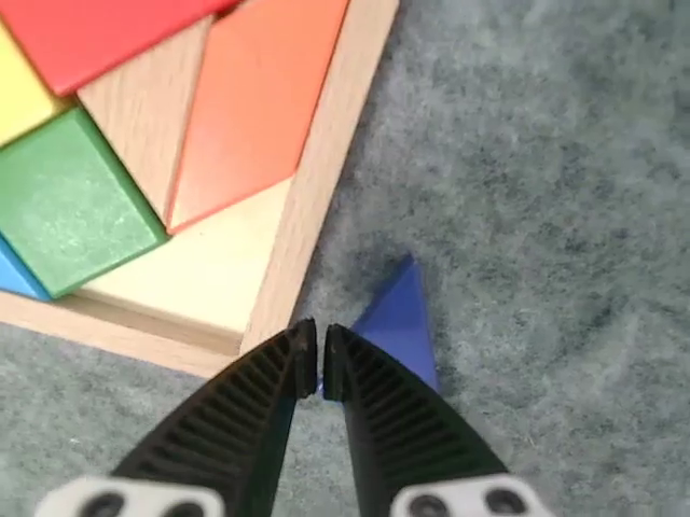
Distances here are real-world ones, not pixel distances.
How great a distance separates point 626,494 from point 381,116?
145mm

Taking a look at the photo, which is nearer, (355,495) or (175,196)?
(175,196)

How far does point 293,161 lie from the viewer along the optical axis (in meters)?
0.11

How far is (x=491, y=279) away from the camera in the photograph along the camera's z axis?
0.435 feet

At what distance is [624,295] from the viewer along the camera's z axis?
0.435 feet

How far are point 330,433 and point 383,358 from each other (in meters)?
0.06

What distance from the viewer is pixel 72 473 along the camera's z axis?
0.16 m

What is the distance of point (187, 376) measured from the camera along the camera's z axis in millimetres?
146

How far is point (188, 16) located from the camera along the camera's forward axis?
100 mm

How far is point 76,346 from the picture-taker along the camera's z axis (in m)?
0.14

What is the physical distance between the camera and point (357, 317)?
0.453 ft

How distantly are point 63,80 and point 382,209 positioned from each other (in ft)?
0.26

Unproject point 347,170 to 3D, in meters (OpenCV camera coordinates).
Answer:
(0.002, -0.021, 0.123)

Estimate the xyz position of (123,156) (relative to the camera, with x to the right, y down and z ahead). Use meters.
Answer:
(-0.049, -0.022, 0.113)

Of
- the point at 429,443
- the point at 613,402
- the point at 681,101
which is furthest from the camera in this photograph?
the point at 613,402

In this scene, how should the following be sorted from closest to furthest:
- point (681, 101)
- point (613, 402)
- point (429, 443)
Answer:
point (429, 443) → point (681, 101) → point (613, 402)

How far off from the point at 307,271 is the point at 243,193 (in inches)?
1.19

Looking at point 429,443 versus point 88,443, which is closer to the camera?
point 429,443

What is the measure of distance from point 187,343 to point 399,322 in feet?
0.19

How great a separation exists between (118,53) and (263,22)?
3.1 centimetres

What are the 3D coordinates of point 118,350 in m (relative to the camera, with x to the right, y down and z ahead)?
(-0.059, 0.026, 0.132)

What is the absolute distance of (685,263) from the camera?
128 mm
